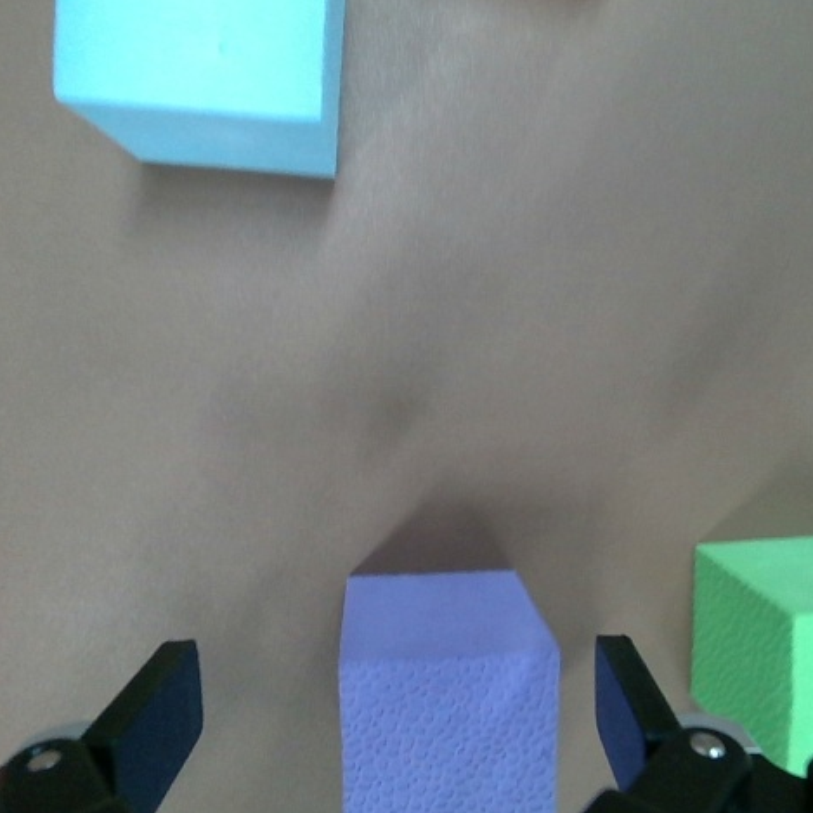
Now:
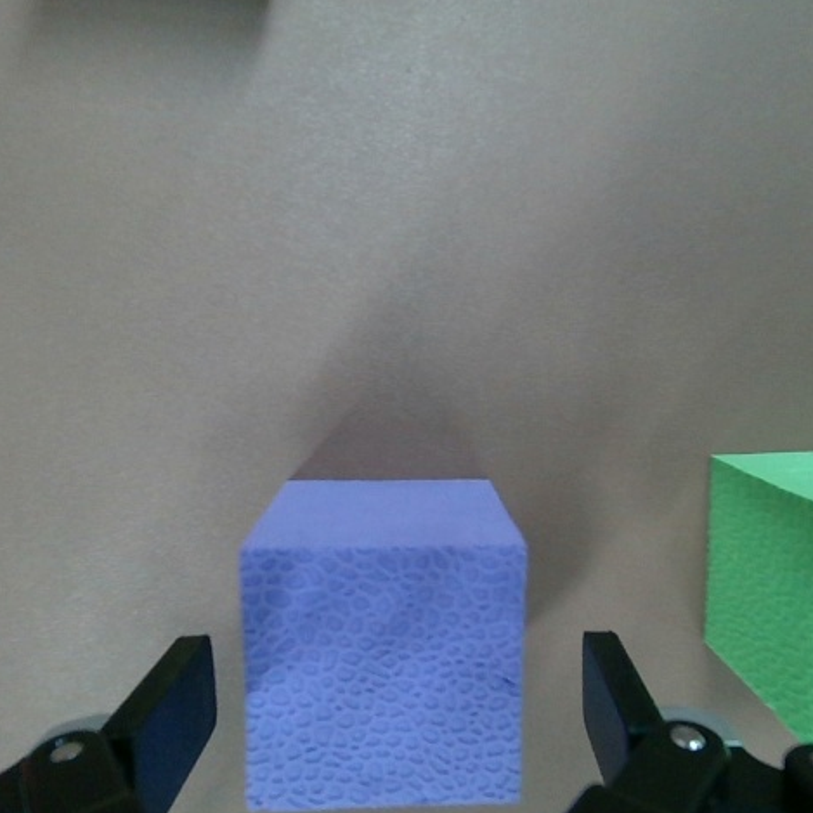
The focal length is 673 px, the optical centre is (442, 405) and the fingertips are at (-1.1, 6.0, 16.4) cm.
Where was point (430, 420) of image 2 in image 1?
[466, 524]
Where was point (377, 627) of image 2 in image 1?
[445, 717]
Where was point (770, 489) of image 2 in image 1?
[743, 586]
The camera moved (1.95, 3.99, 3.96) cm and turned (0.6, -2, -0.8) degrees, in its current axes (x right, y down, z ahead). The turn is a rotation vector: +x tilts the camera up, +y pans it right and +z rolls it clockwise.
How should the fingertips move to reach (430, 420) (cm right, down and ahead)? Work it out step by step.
Match in image 1: (466, 524)
Lens distortion: small
With the camera's turn undone = (466, 524) rotated by (-0.6, 2, 0.8) degrees = (488, 532)
Shift in y = 532 - 420 = 112 px
Pixels from centre = 532 - 405 = 127 px
Depth = (focal length * move down - pixels from centre * move ahead) / shift = (673 * 3.99 - 127 * 3.96) / 112 = (2685.27 - 502.92) / 112 = 2182.35 / 112 = 19.5 cm
Right of the camera = (x - centre x) * depth / focal length = (430 - 442) * 19.5 / 673 = -0.3 cm
Down from the camera = (y - centre y) * depth / focal length = (420 - 405) * 19.5 / 673 = 0.4 cm
From the fingertips = (right, down, depth) - fingertips = (-0.3, 0.4, 19.5) - (-1.1, 6.0, 16.4) = (0.8, -5.6, 3.1) cm
Is that point where the fingertips would close? no
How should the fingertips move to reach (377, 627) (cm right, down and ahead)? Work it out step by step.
Match in image 1: (445, 717)
Lens distortion: small
With the camera's turn undone = (445, 717) rotated by (-0.6, 2, 0.8) degrees = (464, 726)
Shift in y = 726 - 627 = 99 px
Pixels from centre = 726 - 405 = 321 px
Depth = (focal length * move down - pixels from centre * move ahead) / shift = (673 * 3.99 - 321 * 3.96) / 99 = (2685.27 - 1271.16) / 99 = 1414.11 / 99 = 14.3 cm
Right of the camera = (x - centre x) * depth / focal length = (377 - 442) * 14.3 / 673 = -1.4 cm
Down from the camera = (y - centre y) * depth / focal length = (627 - 405) * 14.3 / 673 = 4.7 cm
From the fingertips = (right, down, depth) - fingertips = (-1.4, 4.7, 14.3) - (-1.1, 6.0, 16.4) = (-0.3, -1.3, -2.1) cm
Is that point where the fingertips would close? maybe
